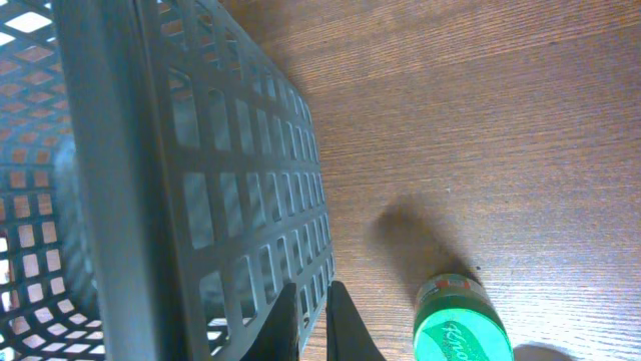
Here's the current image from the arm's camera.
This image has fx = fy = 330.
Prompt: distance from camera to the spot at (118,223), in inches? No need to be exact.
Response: 3 inches from the camera.

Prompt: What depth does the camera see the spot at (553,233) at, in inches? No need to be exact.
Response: The spot at (553,233) sits about 11 inches away.

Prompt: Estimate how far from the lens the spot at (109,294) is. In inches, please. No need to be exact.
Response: Looks like 3 inches.

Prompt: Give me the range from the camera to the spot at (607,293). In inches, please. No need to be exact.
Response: It's about 11 inches away.

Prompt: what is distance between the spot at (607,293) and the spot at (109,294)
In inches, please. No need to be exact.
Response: Somewhere around 14 inches.

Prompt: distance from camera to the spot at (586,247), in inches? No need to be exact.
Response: It's 11 inches away.

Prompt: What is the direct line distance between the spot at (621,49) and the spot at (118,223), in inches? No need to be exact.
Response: Roughly 14 inches.

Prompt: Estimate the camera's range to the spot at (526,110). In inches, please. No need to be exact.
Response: 11 inches, roughly.

